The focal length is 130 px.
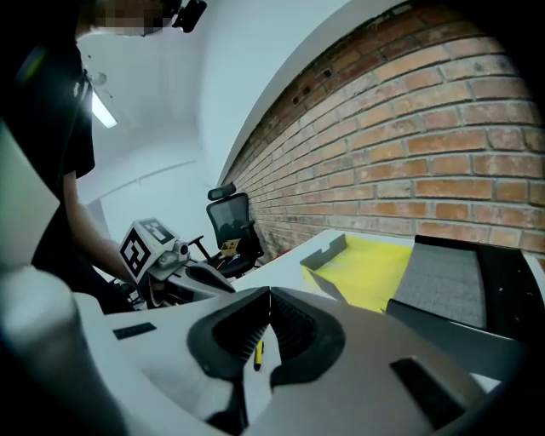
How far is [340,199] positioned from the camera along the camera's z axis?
483 millimetres

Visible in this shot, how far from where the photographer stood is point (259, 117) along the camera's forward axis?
60.0 centimetres

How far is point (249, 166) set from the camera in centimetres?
108.2

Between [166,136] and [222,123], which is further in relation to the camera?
[166,136]

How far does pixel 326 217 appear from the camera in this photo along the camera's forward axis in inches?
22.71

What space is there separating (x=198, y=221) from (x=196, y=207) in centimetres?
28.6

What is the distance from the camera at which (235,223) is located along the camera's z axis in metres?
1.337

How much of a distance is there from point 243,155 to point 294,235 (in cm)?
84.8

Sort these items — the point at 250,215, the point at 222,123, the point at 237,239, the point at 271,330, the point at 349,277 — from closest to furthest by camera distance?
the point at 271,330
the point at 349,277
the point at 222,123
the point at 237,239
the point at 250,215

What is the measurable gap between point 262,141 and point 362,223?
0.764 metres

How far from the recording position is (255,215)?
4.537 ft

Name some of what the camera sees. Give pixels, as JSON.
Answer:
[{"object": "pen", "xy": [258, 351]}]

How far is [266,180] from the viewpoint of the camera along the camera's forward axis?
36.50 inches

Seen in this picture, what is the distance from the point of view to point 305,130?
48.9cm

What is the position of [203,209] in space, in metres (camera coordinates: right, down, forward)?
(-1.378, -0.266, 2.342)

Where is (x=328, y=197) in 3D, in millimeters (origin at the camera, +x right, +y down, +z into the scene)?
(239, -111, 530)

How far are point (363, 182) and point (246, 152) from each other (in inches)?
38.13

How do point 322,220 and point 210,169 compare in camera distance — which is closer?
point 322,220
